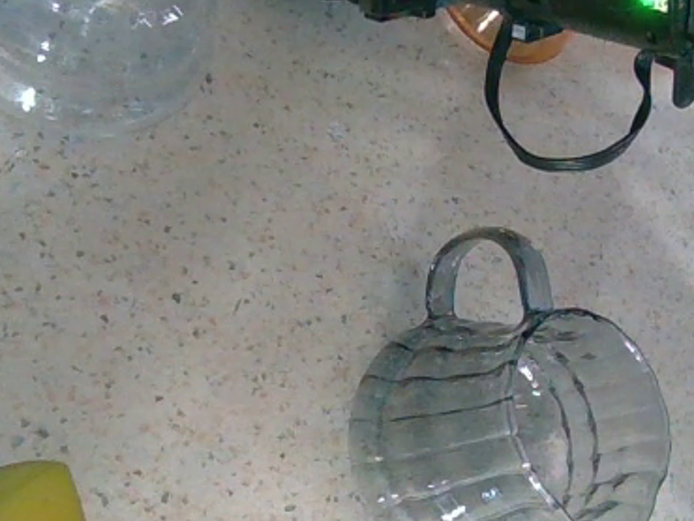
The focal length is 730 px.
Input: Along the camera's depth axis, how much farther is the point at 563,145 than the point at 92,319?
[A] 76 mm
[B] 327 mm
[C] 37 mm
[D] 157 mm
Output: D
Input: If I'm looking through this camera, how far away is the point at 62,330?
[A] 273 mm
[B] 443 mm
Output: A
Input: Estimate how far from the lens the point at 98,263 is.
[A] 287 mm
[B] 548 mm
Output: A
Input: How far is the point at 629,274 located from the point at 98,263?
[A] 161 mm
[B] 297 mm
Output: B
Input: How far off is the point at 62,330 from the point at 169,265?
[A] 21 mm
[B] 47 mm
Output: B
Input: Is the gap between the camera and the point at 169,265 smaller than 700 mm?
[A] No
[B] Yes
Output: B
